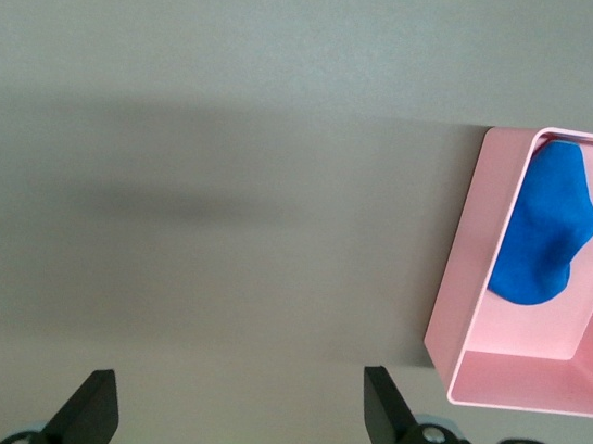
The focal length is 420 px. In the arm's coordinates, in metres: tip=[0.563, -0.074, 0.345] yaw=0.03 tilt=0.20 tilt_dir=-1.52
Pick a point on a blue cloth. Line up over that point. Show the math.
Blue cloth: pixel (553, 222)
Where the gripper would land: (255, 180)
Error right in the image ≈ 0.327 m
Error up in the image ≈ -0.039 m
Image right, in the arm's axes = (cos(yaw), sin(yaw)) = (cos(0.03), sin(0.03)) = (1.000, 0.030)
Image up, in the arm's axes = (-sin(yaw), cos(yaw)) = (-0.030, 1.000)
Move = error right * image right + error up * image up = 0.327 * (1.000, 0.030) + (-0.039) * (-0.030, 1.000) = (0.328, -0.029) m
Goal = tip + move = (0.563, -0.074) + (0.328, -0.029) = (0.891, -0.103) m
Distance to move = sqrt(0.328^2 + (-0.029)^2) = 0.329 m
Lined up to begin with (within 0.02 m)? 0.329 >= 0.02, so no
